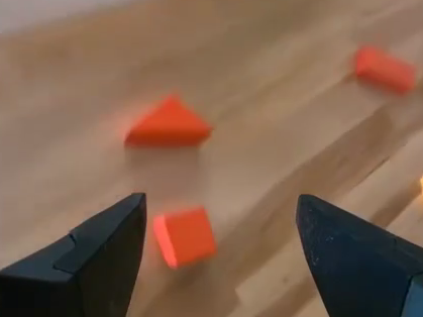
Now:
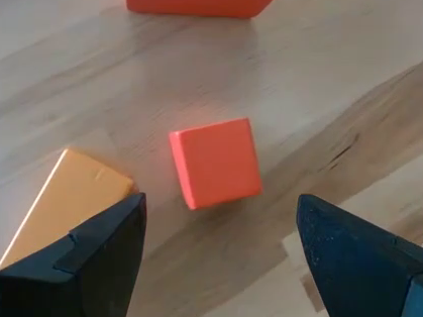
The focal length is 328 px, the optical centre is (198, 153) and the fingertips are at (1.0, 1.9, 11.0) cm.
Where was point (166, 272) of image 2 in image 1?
out of view
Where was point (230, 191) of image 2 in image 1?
[197, 252]
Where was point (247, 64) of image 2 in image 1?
[198, 173]
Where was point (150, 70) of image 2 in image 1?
[141, 180]
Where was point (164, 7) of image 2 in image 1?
[148, 144]
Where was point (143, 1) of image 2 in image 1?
[137, 141]
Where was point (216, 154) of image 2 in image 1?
[186, 229]
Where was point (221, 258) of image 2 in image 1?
[193, 310]
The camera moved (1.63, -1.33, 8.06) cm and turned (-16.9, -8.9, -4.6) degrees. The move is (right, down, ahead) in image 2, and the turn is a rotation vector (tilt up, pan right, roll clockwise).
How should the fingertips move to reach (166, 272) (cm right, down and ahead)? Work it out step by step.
In image 1: out of view, so can't triangulate
Estimated depth ≈ 15.0 cm
Right of the camera = (x − centre x) × depth ÷ focal length = (166 − 198) × 15.0 ÷ 328 = -1.5 cm
Down from the camera = (y − centre y) × depth ÷ focal length = (272 − 153) × 15.0 ÷ 328 = 5.4 cm
Offset = (right, down, depth) − fingertips = (-1.5, 5.4, 15.0) − (1.0, 1.9, 11.0) = (-2.5, 3.5, 4.0) cm
If I closed now, would that point be between the fingertips? no
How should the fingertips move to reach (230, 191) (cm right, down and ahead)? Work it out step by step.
In image 1: (197, 252)
Lens distortion: small
With the camera's turn undone = (197, 252) rotated by (16.9, 8.9, 4.6) degrees = (244, 154)
Shift in y = 154 − 191 = -37 px
Pixels from centre = 154 − 153 = 1 px
Depth = (focal length × move down − pixels from centre × move ahead) ÷ shift = (328 × (-1.33) − 1 × 8.06) ÷ (-37) = (-436.24 − 8.06) ÷ (-37) = -444.3 ÷ (-37) = 12.0 cm
Right of the camera = (x − centre x) × depth ÷ focal length = (230 − 198) × 12.0 ÷ 328 = 1.2 cm
Down from the camera = (y − centre y) × depth ÷ focal length = (191 − 153) × 12.0 ÷ 328 = 1.4 cm
Offset = (right, down, depth) − fingertips = (1.2, 1.4, 12.0) − (1.0, 1.9, 11.0) = (0.2, -0.5, 1.0) cm
If I closed now, would that point be between the fingertips? maybe
